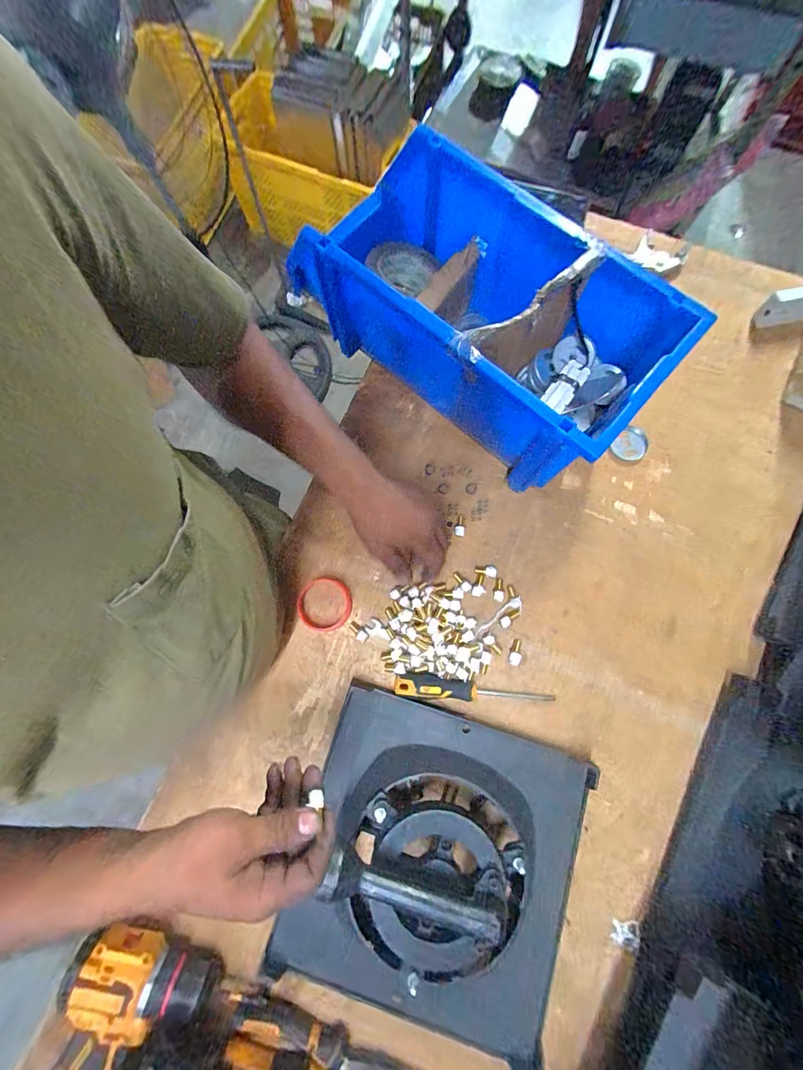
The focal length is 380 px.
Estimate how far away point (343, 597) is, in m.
0.495
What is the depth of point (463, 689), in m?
0.448
